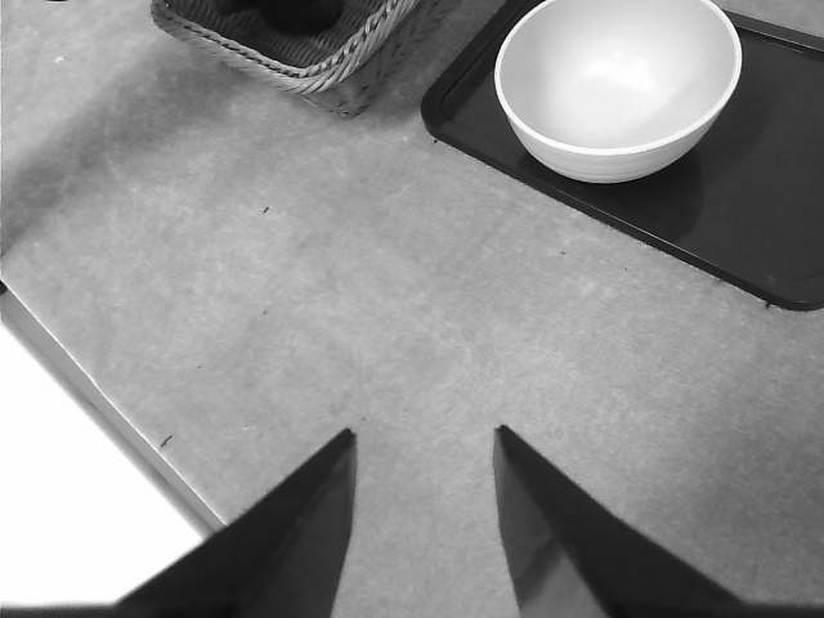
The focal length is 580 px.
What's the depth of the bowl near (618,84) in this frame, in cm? 35.6 cm.
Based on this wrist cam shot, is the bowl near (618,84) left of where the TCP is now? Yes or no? No.
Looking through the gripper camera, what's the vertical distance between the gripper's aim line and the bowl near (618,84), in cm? Up: 7.0 cm.
